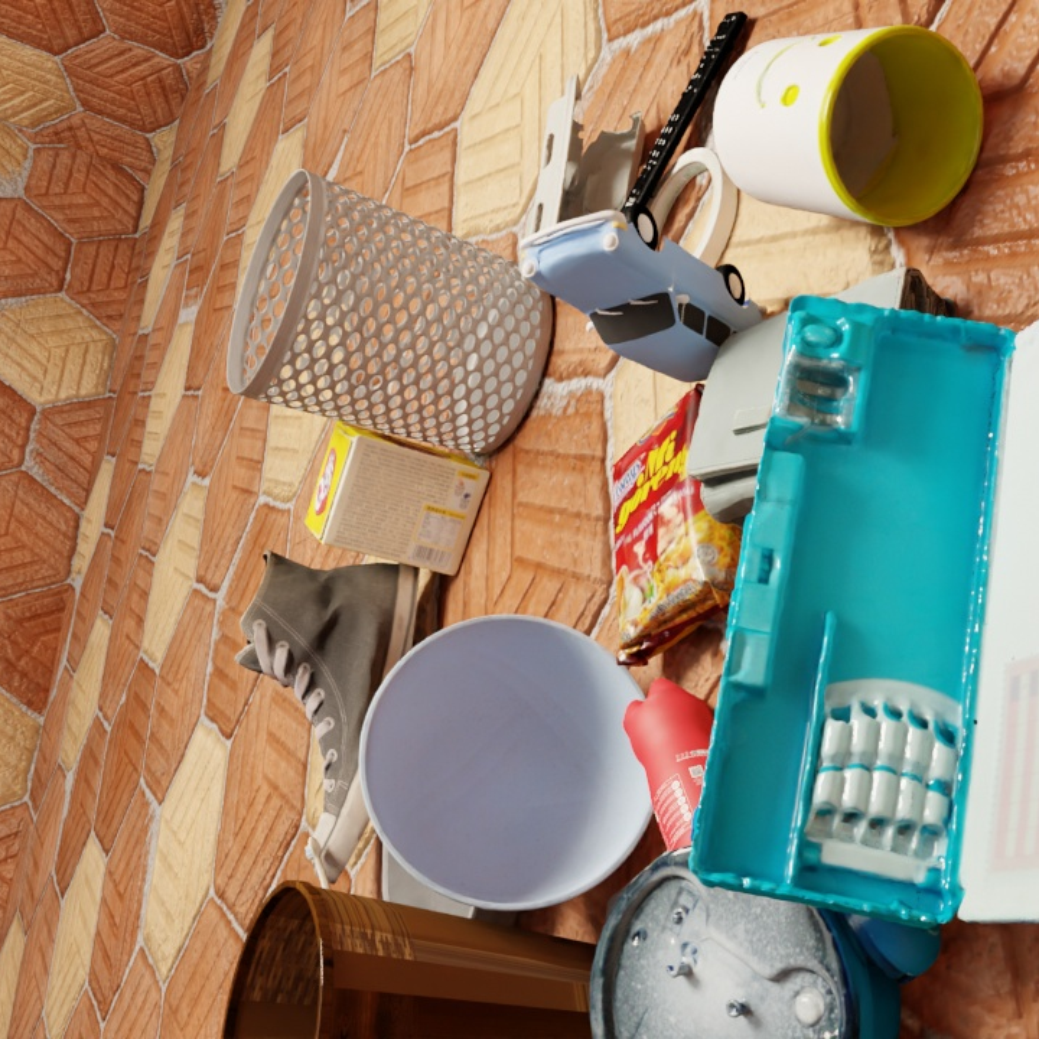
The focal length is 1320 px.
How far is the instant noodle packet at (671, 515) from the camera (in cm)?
68.8
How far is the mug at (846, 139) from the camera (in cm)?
60.7
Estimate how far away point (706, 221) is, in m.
0.781
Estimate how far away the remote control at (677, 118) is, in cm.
80.7
